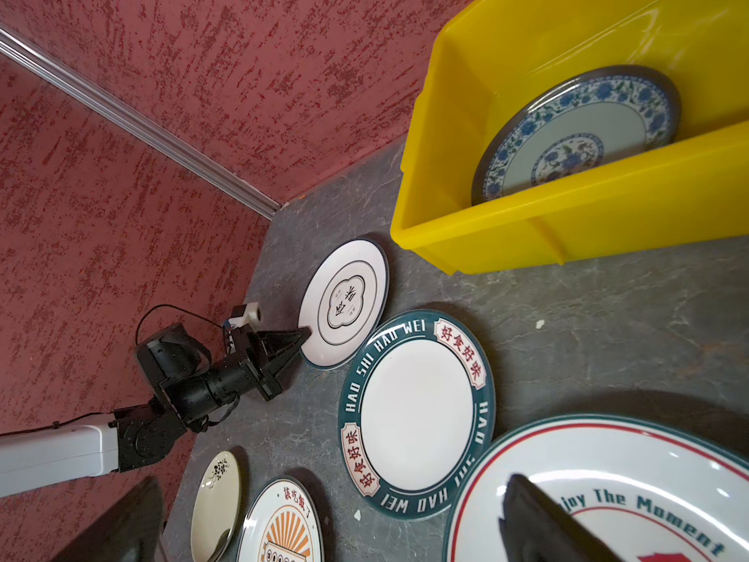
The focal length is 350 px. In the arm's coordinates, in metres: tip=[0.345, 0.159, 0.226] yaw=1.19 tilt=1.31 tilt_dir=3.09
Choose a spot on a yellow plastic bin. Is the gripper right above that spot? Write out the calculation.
Yellow plastic bin: pixel (733, 181)
Going straight down, the gripper lands at: (610, 560)
Gap right in the image ≈ 0.134 m
Gap up in the image ≈ 0.130 m
Image right, in the arm's axes = (cos(yaw), sin(yaw)) = (cos(1.19), sin(1.19)) = (0.372, 0.928)
Image up, in the arm's axes = (-sin(yaw), cos(yaw)) = (-0.928, 0.372)
Move = gap right × image right + gap up × image up = 0.134 × (0.372, 0.928) + 0.130 × (-0.928, 0.372) = (-0.071, 0.173) m
Goal = tip + move = (0.345, 0.159) + (-0.071, 0.173) = (0.274, 0.332) m
Length of the move = √((-0.071)² + 0.173²) = 0.187 m
Lined up (within 0.02 m)? 0.187 ≥ 0.02, so no
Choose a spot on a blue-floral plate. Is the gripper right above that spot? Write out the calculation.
Blue-floral plate: pixel (609, 114)
Going straight down, the gripper lands at: (610, 560)
Gap right in the image ≈ 0.130 m
Gap up in the image ≈ 0.271 m
Image right, in the arm's axes = (cos(yaw), sin(yaw)) = (cos(1.19), sin(1.19)) = (0.372, 0.928)
Image up, in the arm's axes = (-sin(yaw), cos(yaw)) = (-0.928, 0.372)
Move = gap right × image right + gap up × image up = 0.130 × (0.372, 0.928) + 0.271 × (-0.928, 0.372) = (-0.203, 0.221) m
Goal = tip + move = (0.345, 0.159) + (-0.203, 0.221) = (0.142, 0.380) m
Length of the move = √((-0.203)² + 0.221²) = 0.300 m
Lined up (within 0.02 m)? 0.300 ≥ 0.02, so no
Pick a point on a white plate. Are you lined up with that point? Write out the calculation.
White plate: pixel (345, 297)
Going straight down, the gripper lands at: (610, 560)
Gap right in the image ≈ -0.195 m
Gap up in the image ≈ 0.300 m
Image right, in the arm's axes = (cos(yaw), sin(yaw)) = (cos(1.19), sin(1.19)) = (0.372, 0.928)
Image up, in the arm's axes = (-sin(yaw), cos(yaw)) = (-0.928, 0.372)
Move = gap right × image right + gap up × image up = -0.195 × (0.372, 0.928) + 0.300 × (-0.928, 0.372) = (-0.351, -0.069) m
Goal = tip + move = (0.345, 0.159) + (-0.351, -0.069) = (-0.006, 0.090) m
Length of the move = √((-0.351)² + (-0.069)²) = 0.358 m
Lined up (within 0.02 m)? 0.358 ≥ 0.02, so no
